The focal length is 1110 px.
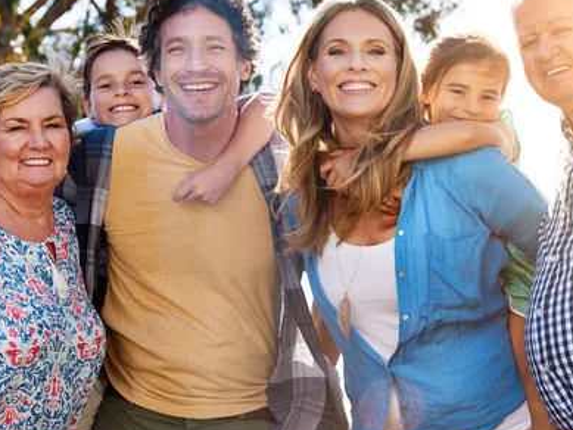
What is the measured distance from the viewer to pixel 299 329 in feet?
12.5

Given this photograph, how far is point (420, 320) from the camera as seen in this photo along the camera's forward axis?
327cm

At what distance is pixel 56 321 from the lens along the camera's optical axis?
3533mm

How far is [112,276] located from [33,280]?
488mm

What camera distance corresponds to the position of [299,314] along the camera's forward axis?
3802 mm

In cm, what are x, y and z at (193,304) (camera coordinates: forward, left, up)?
(382, 32, -31)

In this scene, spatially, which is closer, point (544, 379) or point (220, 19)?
point (544, 379)

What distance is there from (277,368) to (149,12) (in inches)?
54.9

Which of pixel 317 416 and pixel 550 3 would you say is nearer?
pixel 550 3

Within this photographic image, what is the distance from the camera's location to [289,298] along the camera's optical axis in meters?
3.81

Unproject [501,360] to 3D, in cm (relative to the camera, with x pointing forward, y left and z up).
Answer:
(333, -65, -44)

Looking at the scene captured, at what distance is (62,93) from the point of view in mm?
3736

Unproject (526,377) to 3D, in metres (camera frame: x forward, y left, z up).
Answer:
(3.32, -0.73, -0.49)

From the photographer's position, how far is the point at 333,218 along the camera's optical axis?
355cm

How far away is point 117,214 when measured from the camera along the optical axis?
3917 millimetres

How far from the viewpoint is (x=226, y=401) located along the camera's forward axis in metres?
3.81

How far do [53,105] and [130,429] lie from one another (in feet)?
3.80

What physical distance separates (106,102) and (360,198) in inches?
74.5

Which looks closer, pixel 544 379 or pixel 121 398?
pixel 544 379

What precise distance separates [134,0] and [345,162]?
6563 millimetres

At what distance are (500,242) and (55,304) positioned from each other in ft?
4.67
